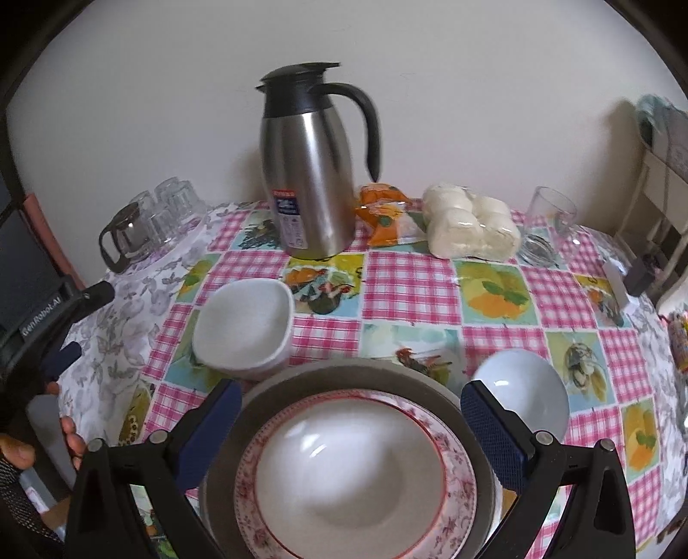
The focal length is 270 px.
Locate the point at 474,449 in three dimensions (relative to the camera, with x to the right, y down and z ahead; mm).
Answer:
(95, 110, 162)

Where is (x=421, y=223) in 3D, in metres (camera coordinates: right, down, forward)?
(0.117, -0.129, 0.401)

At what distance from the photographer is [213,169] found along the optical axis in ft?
1.58

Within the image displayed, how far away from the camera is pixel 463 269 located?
0.35m

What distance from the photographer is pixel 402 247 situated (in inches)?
15.35

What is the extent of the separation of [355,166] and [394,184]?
0.09m

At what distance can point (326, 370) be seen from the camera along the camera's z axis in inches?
8.30

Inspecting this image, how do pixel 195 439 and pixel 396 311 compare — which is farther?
pixel 396 311

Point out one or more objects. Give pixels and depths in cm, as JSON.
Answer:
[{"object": "square white bowl", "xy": [245, 327], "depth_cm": 31.0}]

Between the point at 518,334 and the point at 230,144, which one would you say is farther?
the point at 230,144

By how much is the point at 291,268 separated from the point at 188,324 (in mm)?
171

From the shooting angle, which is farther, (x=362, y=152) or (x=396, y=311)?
(x=362, y=152)

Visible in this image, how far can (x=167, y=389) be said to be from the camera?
26.3 centimetres

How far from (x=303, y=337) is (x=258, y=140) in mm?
411

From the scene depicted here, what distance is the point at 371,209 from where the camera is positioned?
15.39 inches

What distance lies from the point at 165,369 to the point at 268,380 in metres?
0.19

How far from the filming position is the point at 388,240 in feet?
1.22

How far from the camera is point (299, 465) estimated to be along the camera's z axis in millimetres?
143
